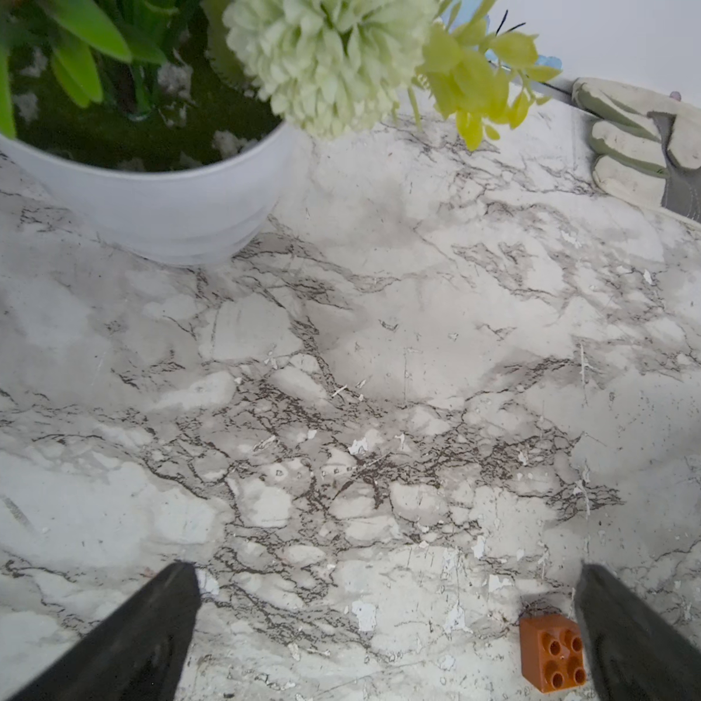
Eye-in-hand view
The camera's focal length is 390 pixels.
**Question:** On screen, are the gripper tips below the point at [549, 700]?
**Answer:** No.

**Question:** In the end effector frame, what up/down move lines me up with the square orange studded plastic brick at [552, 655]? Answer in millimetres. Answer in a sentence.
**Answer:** The TCP, moving up or down in the tool frame to center on the square orange studded plastic brick at [552, 655], needs to go 167 millimeters down.

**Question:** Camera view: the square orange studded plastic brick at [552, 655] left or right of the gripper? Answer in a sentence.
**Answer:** To bring the tool in line with the square orange studded plastic brick at [552, 655], nudge it right.

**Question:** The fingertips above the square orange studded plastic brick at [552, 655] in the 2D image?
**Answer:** Yes.

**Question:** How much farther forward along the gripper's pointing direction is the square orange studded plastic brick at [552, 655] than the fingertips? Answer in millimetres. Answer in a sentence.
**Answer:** The along-axis distance from the fingertips to the square orange studded plastic brick at [552, 655] works out to 72 millimeters.

